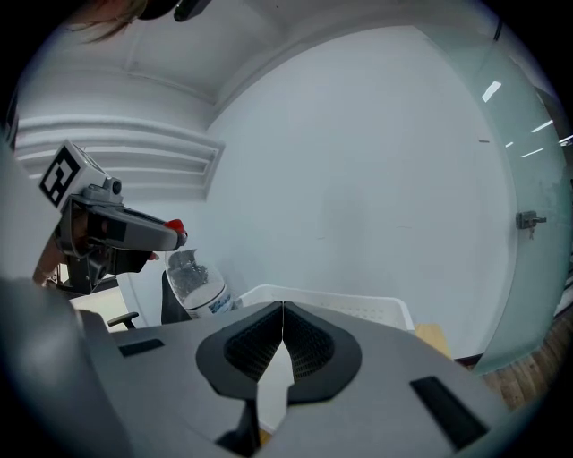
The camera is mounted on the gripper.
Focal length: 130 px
Operator: Which one is closer to the lens, the spot at column 349, row 218 or the spot at column 287, row 252, in this image?
Robot: Looks like the spot at column 349, row 218.
Operator: From where this photo was taken, how far away is the spot at column 390, row 131? [millimetres]
Robot: Roughly 473 mm from the viewpoint.
Operator: Which is further off, the spot at column 240, row 146 or the spot at column 295, row 152?
Robot: The farther one is the spot at column 240, row 146.
Operator: What's the distance from my viewpoint to the spot at column 387, row 217? [millimetres]
Robot: Estimated at 562 mm.
Operator: The spot at column 240, row 146 to the spot at column 387, row 217, how far? [millimetres]
Robot: Roughly 1186 mm in a straight line.
Operator: I'd like the distance from the camera to the spot at column 323, row 243. [millimetres]
Robot: The spot at column 323, row 243 sits about 756 mm away.
